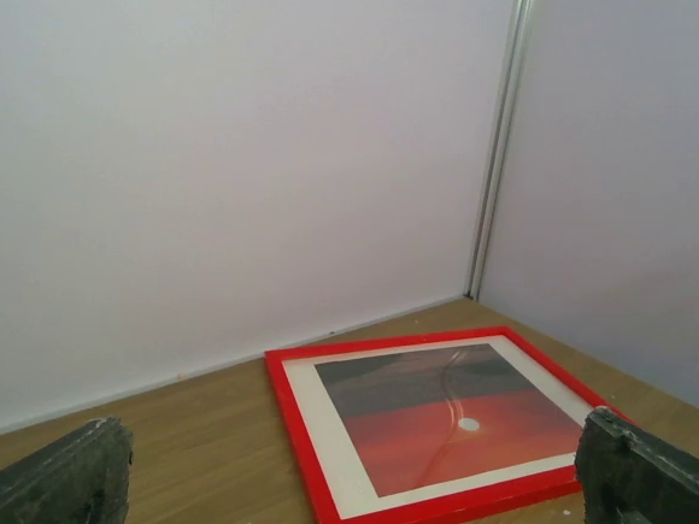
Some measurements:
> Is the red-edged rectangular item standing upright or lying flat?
Lying flat
> Of the spot at (94, 215) and the spot at (307, 486), which sits deeper in the scene?
the spot at (94, 215)
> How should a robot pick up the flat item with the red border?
Grip it gently by its red edge and avoid pressing on the image in the middle.
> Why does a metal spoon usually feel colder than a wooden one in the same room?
Metal conducts heat away from your hand faster than wood does.
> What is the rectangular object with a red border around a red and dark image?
A framed picture
> Estimate the distance between the camera and the white mat at (323, 437).
548 mm
